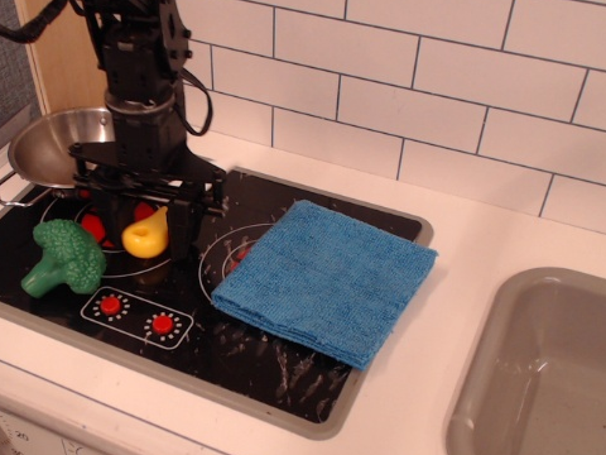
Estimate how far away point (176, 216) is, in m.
0.472
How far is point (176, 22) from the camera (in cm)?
41.6
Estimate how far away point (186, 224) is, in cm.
47.3
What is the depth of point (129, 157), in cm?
45.7
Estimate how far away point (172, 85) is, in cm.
45.1
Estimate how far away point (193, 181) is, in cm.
47.2
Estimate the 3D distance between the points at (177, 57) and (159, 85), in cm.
1.8
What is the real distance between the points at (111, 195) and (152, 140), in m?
0.054
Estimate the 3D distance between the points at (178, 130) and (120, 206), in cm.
6.5
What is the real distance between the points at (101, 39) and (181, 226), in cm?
11.9
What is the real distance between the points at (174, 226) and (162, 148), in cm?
5.1
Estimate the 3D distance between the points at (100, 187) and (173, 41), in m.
0.107
